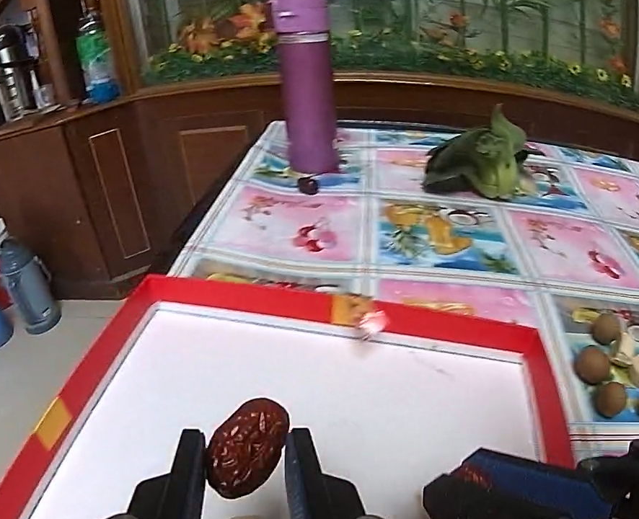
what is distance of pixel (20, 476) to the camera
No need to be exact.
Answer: 15 cm.
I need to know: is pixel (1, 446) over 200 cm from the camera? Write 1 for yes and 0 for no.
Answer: 0
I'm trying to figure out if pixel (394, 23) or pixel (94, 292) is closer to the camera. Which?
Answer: Pixel (394, 23).
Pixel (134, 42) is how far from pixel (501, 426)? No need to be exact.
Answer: 147 cm.
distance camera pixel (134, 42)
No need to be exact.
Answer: 124 cm.
